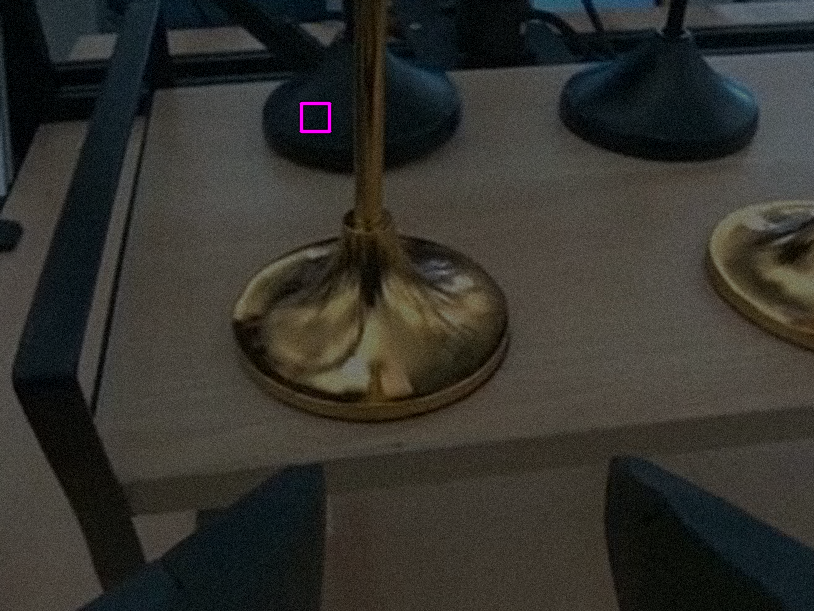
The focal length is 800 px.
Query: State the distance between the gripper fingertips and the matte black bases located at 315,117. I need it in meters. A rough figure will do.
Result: about 0.20 m
